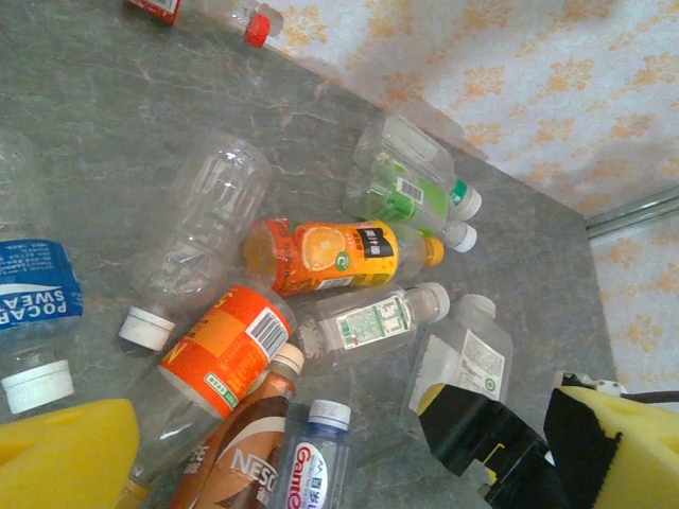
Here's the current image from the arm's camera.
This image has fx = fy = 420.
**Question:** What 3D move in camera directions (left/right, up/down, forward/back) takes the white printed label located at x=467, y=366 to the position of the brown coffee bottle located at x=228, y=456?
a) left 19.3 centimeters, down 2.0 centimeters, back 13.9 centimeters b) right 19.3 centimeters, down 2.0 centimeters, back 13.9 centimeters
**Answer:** a

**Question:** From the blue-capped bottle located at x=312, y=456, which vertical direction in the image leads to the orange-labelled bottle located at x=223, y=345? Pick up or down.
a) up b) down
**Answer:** a

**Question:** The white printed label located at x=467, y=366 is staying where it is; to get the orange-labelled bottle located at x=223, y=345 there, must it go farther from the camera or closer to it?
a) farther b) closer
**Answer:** a

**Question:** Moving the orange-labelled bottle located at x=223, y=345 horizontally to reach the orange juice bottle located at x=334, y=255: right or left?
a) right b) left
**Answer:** a

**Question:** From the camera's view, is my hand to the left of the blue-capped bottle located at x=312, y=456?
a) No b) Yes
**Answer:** a

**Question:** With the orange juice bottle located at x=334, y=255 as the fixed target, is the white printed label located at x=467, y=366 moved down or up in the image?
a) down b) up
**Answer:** b

